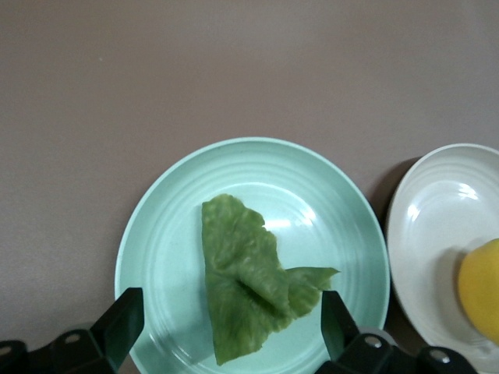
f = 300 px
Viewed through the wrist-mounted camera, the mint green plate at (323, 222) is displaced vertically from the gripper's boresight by 2.9 cm up.
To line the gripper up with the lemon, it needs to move 19.1 cm to the right.
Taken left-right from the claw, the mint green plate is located 6.8 cm to the right.
